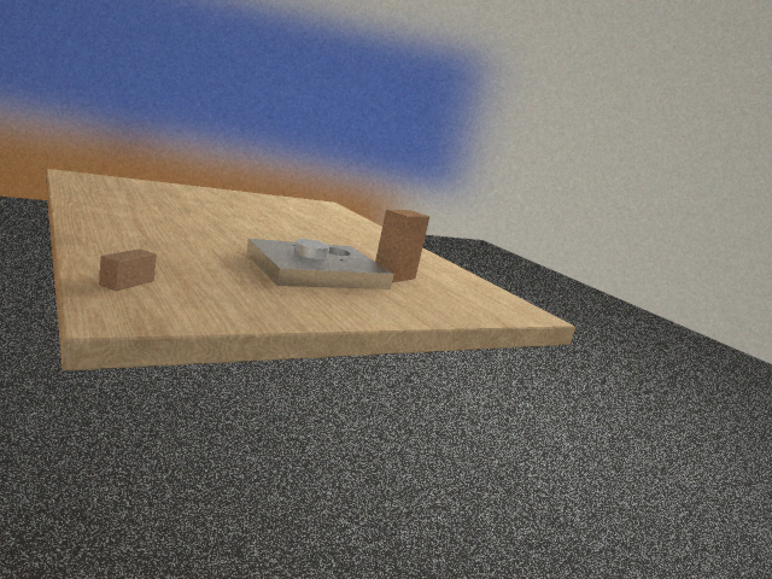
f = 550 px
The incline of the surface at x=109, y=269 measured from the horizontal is 90°.
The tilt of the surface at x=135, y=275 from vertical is 0°.
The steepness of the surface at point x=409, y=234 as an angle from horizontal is 89°.
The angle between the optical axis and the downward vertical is 74°.
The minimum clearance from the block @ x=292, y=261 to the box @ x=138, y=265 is 14.5 centimetres.
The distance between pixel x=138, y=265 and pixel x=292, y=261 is 20.1 centimetres.
